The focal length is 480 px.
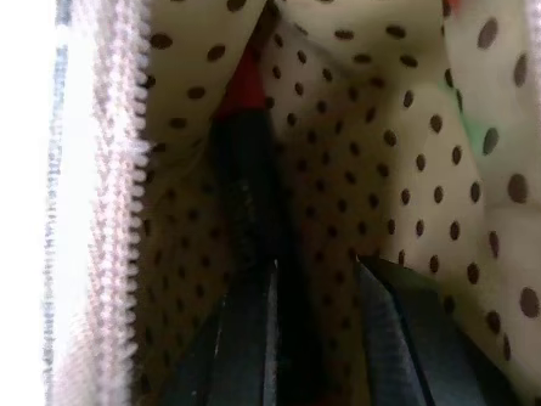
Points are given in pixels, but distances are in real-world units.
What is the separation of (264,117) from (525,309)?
0.261ft

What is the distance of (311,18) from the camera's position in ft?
0.308

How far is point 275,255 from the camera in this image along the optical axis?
0.377 feet

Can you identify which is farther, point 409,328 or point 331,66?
point 331,66

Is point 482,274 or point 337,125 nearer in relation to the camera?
point 482,274

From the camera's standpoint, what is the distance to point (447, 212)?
87 millimetres

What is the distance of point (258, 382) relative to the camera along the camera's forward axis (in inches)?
2.42

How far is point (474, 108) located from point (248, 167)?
0.200 ft

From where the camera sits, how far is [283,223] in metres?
0.118

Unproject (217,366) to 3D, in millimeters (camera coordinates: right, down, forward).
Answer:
(-7, 22, 64)

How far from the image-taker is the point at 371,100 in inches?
4.17

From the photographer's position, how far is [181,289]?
0.121 m

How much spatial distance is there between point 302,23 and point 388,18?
0.057 ft

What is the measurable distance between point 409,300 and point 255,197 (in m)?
0.053

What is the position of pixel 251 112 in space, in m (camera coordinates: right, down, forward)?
(-0.005, -0.022, 0.121)

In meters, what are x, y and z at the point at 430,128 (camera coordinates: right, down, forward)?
(0.032, -0.015, 0.094)

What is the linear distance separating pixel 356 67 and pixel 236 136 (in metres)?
0.034

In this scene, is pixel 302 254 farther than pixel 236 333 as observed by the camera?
Yes

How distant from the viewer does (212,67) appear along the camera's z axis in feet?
0.319

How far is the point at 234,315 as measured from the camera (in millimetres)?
72

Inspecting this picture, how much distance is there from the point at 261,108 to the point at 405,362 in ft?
0.250
